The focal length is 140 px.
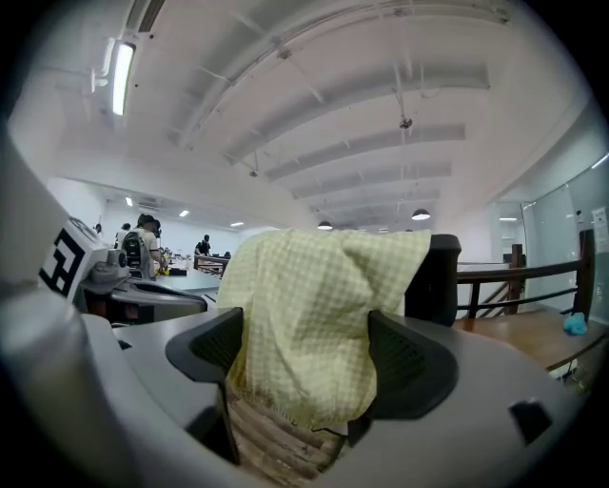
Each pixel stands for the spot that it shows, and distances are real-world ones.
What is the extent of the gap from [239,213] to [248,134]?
7.380 ft

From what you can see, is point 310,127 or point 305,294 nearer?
point 305,294

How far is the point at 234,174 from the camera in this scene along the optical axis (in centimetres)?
365.4

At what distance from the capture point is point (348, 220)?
253.50 inches

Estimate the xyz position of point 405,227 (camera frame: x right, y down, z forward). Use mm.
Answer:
(4333, -633, 5451)

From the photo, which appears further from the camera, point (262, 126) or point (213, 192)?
point (213, 192)

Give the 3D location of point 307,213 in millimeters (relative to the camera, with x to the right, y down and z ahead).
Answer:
(115, -1209, 5923)

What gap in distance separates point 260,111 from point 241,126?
570mm

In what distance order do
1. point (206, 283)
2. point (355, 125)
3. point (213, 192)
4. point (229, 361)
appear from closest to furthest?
point (229, 361), point (206, 283), point (355, 125), point (213, 192)

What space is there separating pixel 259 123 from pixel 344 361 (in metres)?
3.481

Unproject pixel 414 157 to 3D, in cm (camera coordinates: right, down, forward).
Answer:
(269.9, -208.1, 275.1)

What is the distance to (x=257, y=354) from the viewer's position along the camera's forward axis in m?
0.077

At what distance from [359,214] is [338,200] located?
127.4 centimetres

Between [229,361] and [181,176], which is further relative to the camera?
[181,176]

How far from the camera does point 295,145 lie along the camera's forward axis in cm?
303.4

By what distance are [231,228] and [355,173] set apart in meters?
4.651

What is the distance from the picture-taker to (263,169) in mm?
3950

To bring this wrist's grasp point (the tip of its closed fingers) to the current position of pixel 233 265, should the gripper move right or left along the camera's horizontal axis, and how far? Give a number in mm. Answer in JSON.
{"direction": "left", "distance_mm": 48}

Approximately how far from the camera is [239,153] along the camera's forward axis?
3163 millimetres

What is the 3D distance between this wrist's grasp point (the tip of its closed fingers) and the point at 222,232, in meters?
5.593

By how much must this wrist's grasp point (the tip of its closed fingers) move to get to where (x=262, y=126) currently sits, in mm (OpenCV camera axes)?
(-874, -2432, 2325)

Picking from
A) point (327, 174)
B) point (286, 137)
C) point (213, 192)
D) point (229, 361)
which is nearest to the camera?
point (229, 361)

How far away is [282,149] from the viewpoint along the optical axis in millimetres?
3156

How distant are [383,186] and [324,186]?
1923 mm

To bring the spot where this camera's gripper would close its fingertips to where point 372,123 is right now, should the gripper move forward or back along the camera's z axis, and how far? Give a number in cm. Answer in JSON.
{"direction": "forward", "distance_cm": 210.8}

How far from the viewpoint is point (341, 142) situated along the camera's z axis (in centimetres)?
287.9

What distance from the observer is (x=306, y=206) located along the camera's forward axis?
230.72 inches
